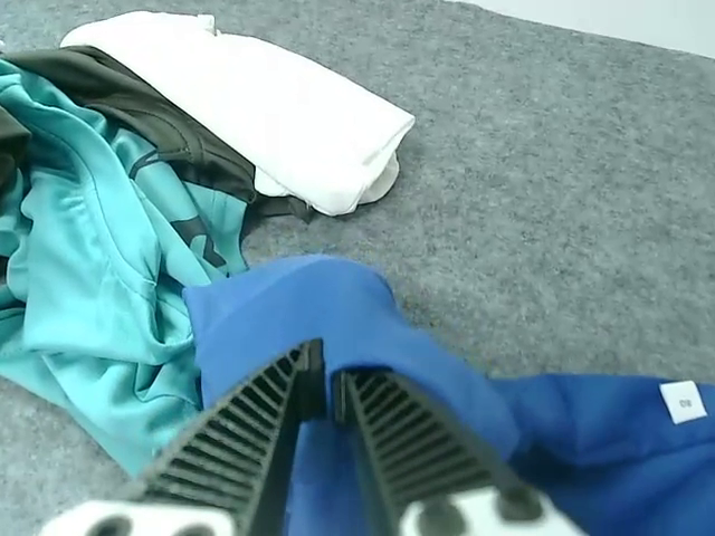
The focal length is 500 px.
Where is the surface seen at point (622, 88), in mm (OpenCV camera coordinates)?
(188, -127, 355)

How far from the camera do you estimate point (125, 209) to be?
0.774 feet

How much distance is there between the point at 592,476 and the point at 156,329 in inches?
7.39

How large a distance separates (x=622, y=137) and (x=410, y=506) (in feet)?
1.065

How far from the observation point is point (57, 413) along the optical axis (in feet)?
0.782

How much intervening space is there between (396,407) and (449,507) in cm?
3.3

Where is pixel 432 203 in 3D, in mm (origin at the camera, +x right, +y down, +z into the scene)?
(47, -39, 302)

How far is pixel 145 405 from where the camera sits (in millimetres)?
208

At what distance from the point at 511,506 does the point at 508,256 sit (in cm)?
22.1

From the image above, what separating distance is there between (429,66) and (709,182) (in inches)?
7.79

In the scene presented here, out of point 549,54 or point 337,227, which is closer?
point 337,227

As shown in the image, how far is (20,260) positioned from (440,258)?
0.724 feet

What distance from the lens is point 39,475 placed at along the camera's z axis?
22.4cm

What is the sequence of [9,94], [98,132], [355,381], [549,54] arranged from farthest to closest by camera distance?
[549,54] > [98,132] > [9,94] > [355,381]

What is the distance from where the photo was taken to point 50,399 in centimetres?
23.2

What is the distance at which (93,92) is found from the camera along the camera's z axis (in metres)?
0.271

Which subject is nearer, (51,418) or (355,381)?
(355,381)

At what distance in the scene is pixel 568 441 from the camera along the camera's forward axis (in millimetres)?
202

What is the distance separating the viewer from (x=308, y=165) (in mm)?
265

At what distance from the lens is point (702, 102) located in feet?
1.141

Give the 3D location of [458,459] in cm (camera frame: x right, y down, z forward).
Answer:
(1.8, 3.3, 8.7)

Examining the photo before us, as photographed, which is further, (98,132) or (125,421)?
(98,132)

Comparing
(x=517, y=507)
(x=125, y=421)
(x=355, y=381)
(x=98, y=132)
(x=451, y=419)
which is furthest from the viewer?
(x=98, y=132)
